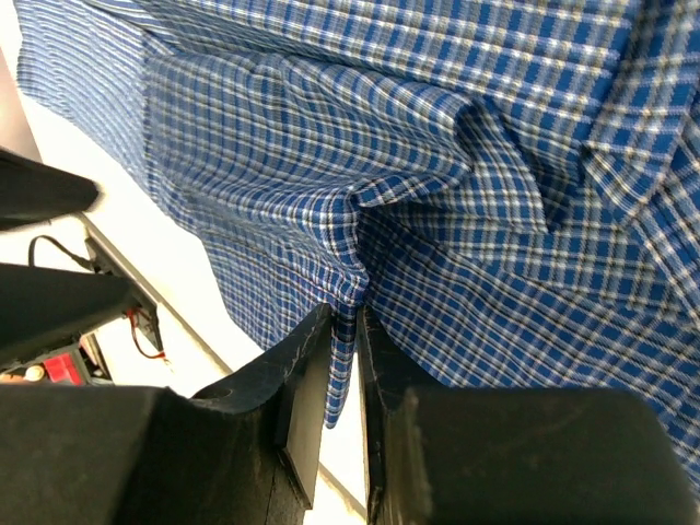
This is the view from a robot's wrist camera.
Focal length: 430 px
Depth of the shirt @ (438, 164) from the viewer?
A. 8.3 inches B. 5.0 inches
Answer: B. 5.0 inches
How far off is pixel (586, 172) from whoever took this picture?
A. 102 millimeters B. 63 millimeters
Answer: A. 102 millimeters
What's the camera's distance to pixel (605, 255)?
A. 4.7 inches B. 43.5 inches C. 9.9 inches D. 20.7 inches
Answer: A. 4.7 inches
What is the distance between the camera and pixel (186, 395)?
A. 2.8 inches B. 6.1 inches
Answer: A. 2.8 inches
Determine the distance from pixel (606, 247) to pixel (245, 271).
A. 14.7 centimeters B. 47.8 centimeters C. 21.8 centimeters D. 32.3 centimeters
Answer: A. 14.7 centimeters
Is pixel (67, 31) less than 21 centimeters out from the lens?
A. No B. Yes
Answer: A. No
